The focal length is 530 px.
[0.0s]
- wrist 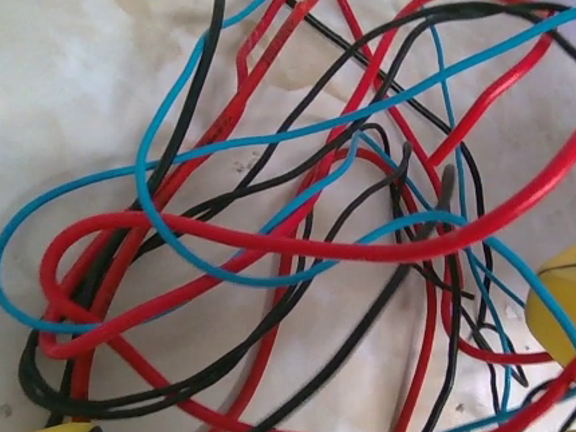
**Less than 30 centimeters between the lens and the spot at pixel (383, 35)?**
Yes.

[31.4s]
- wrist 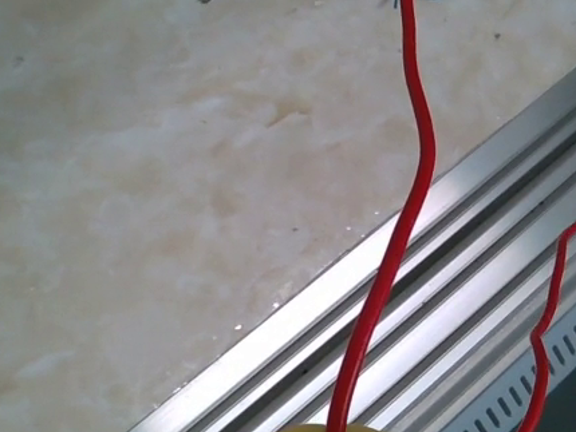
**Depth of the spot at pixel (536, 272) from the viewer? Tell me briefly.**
Roughly 34.2 centimeters.

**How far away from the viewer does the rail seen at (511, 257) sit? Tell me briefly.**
Depth: 33.5 centimeters.

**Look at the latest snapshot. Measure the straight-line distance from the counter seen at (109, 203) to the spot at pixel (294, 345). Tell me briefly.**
12.6 centimeters

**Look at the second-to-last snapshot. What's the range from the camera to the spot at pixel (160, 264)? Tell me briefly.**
Around 12.8 centimeters.

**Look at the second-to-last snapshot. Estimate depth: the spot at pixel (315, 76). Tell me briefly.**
About 17.4 centimeters.

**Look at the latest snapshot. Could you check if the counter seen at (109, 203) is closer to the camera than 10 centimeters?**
No.

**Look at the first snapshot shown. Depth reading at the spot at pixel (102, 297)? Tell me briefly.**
Roughly 11.5 centimeters.

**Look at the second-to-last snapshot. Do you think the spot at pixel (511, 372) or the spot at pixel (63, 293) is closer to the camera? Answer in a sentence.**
The spot at pixel (63, 293) sits closer.

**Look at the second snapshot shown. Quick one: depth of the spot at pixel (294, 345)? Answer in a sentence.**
The depth is 30.1 centimeters.

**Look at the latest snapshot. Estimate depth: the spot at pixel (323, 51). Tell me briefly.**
Around 29.8 centimeters.

